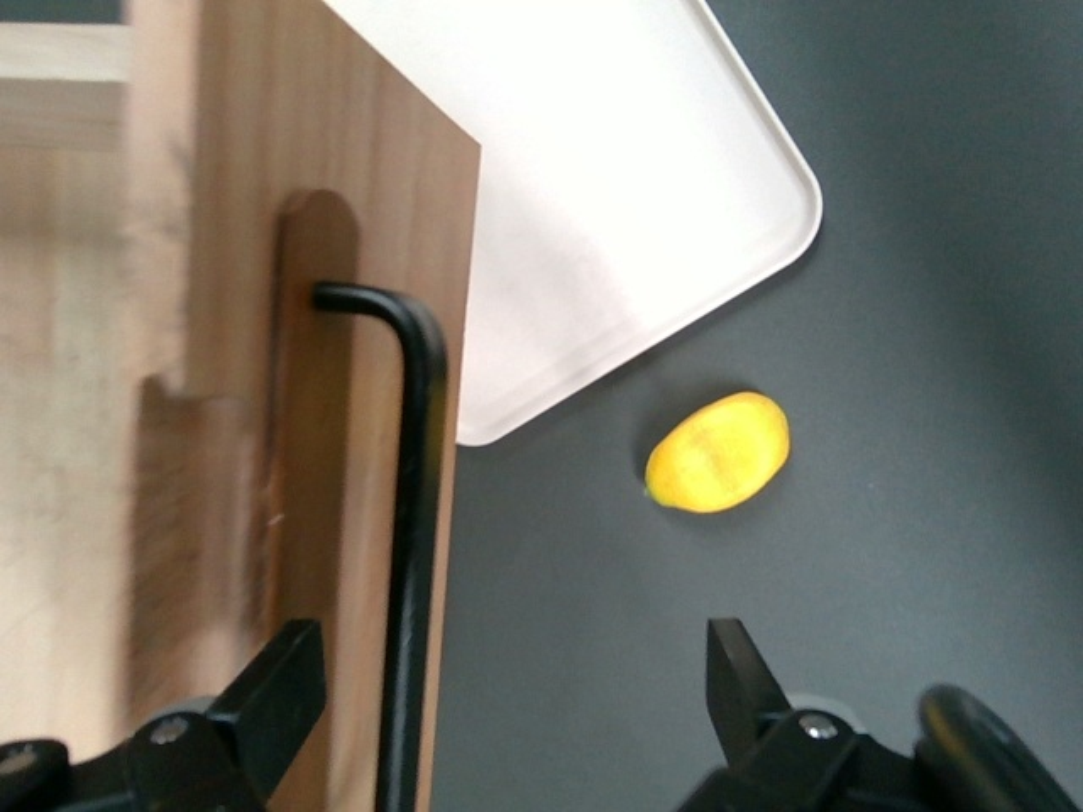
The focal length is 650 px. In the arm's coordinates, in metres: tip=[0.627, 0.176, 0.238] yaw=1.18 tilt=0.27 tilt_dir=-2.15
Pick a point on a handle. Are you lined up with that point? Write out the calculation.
Handle: pixel (415, 559)
Where the gripper would land: (647, 459)
Offset right in the image ≈ -0.015 m
Offset up in the image ≈ 0.022 m (measured in the arm's xy plane; from this camera angle, the point appears below the landing spot)
Image right, in the arm's axes = (cos(yaw), sin(yaw)) = (cos(1.18), sin(1.18)) = (0.381, 0.925)
Image up, in the arm's axes = (-sin(yaw), cos(yaw)) = (-0.925, 0.381)
Move = offset right × image right + offset up × image up = -0.015 × (0.381, 0.925) + 0.022 × (-0.925, 0.381) = (-0.026, -0.005) m
New position = tip + move = (0.627, 0.176) + (-0.026, -0.005) = (0.601, 0.171) m
Length of the move = √((-0.026)² + (-0.005)²) = 0.026 m
Lined up (within 0.02 m)? 0.026 ≥ 0.02, so no
